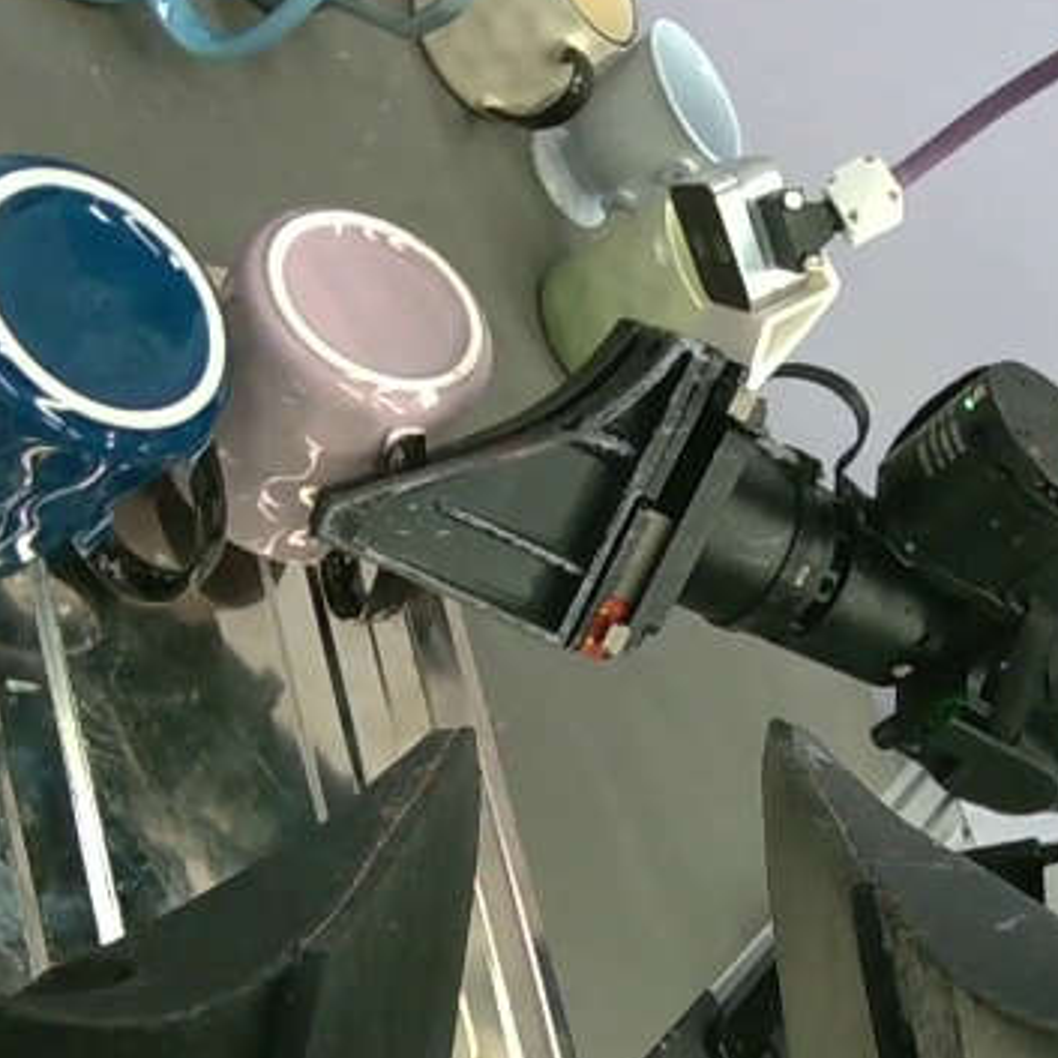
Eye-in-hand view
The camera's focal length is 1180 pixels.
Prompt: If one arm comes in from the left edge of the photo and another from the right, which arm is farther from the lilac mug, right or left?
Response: right

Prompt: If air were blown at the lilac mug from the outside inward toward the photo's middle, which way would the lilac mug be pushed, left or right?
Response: right

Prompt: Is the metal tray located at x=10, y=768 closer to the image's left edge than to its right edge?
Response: yes

